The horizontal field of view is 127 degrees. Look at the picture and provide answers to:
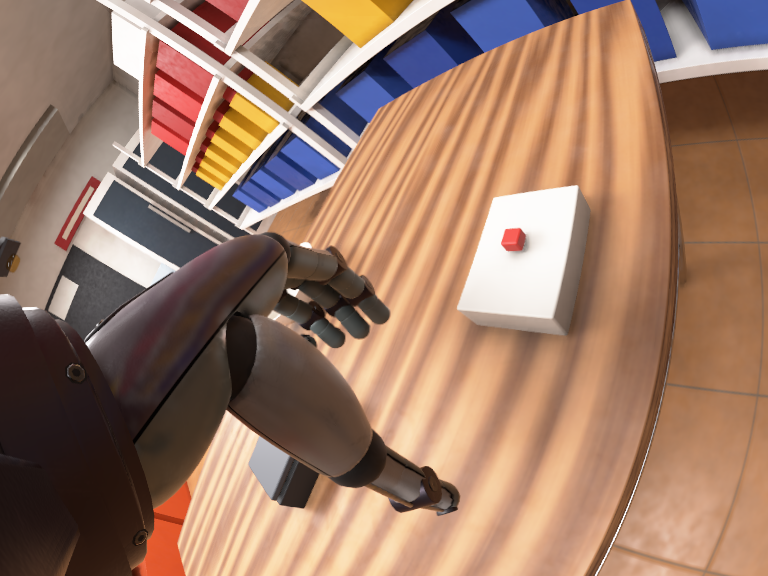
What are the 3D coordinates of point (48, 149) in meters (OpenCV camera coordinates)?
(-4.635, -1.913, 2.900)

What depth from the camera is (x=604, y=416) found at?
0.612 ft

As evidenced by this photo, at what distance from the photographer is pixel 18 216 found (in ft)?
9.441

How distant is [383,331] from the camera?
0.402 metres

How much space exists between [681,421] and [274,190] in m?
2.487

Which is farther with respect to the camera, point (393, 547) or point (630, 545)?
point (630, 545)

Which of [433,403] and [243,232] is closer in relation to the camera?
[433,403]

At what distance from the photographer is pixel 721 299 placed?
68.4 centimetres

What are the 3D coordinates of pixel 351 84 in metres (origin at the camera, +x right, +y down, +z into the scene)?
(-0.118, -0.736, 1.103)

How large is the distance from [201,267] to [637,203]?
30.7cm

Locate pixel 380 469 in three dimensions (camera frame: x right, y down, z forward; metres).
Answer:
(-0.001, 0.058, 0.101)

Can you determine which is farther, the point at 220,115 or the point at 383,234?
the point at 220,115

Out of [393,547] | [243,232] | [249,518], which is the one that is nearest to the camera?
[393,547]

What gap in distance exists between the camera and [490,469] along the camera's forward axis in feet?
0.746

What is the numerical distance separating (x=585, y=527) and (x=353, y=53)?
4.339 feet

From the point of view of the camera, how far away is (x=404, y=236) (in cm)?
46.6

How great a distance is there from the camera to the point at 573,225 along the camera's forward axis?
237mm

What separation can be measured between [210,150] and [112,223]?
8.972ft

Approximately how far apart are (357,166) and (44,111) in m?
4.967

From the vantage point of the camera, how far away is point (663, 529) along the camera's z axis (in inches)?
21.05

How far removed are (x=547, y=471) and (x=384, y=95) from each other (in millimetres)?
1222

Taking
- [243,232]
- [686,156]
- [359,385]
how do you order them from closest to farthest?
[359,385]
[686,156]
[243,232]

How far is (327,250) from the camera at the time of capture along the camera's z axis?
179mm
